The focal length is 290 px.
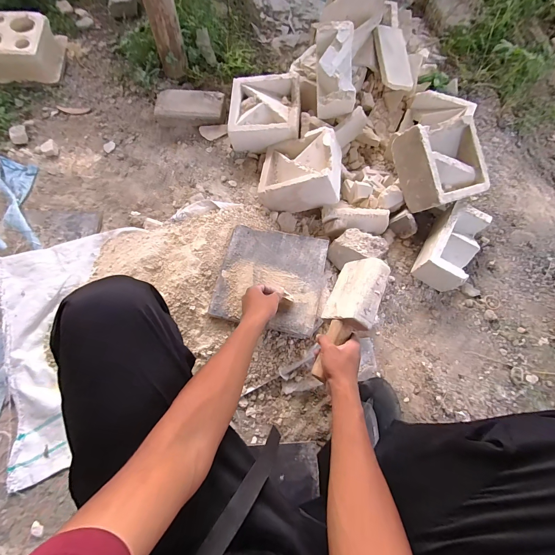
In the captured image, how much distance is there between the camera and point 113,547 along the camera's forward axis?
0.211m

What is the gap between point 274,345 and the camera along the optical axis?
0.685 m

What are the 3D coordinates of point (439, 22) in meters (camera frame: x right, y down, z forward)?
(0.602, -0.949, 1.090)

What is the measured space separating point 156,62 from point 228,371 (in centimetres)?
112.9

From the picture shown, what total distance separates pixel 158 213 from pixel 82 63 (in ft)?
2.566

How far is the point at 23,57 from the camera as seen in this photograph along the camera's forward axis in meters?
0.996

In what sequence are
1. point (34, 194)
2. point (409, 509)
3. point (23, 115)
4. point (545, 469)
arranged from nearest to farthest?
1. point (545, 469)
2. point (409, 509)
3. point (34, 194)
4. point (23, 115)

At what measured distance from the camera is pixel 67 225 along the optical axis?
0.810 meters

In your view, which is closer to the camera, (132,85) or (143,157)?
(143,157)

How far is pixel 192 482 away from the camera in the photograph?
0.980 ft

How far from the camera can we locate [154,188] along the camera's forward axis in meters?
0.878

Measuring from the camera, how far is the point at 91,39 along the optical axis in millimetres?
1144

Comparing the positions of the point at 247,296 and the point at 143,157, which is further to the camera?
the point at 143,157

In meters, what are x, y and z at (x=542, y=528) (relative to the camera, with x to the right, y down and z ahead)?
(0.236, 0.224, 0.261)

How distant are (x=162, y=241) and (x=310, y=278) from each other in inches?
15.74

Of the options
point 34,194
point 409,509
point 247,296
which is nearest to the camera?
point 409,509

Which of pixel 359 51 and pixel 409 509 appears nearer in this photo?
pixel 409 509

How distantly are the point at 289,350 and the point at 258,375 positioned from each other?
9.1 centimetres

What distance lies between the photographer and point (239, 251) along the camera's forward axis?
72.6 centimetres

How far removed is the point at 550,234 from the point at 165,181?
1118mm

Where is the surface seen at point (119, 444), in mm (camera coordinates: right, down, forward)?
(-184, 195, 342)

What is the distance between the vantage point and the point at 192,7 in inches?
38.98

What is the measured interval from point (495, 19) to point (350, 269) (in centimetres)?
118.0
